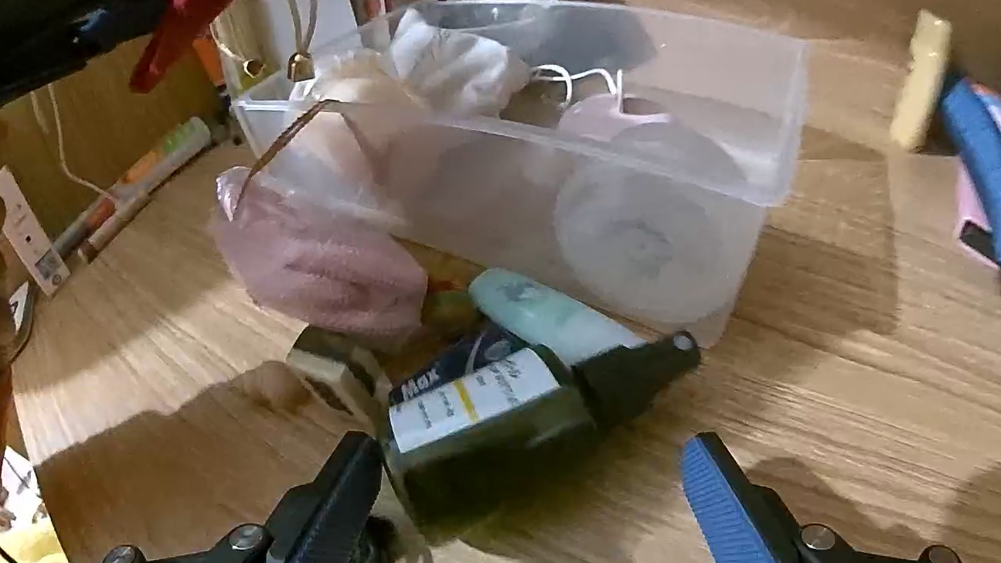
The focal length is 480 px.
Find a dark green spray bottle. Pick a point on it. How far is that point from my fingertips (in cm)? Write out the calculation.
Where the fingertips would meet: pixel (534, 450), depth ≈ 12.9 cm
Dark green spray bottle: pixel (474, 445), depth ≈ 11.4 cm
Ahead = object depth - fingertip depth = 11.4 - 12.9 = -1.5 cm
Right of the fingertips ≈ -1.5 cm
Down from the fingertips ≈ -0.5 cm
Straight-line distance = √(ahead² + right² + down²) = √((-1.5)² + (-1.5)² + (-0.5)²) = 2.2 cm
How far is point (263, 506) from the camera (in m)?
0.14
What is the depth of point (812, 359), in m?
0.15
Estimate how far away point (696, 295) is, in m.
0.15
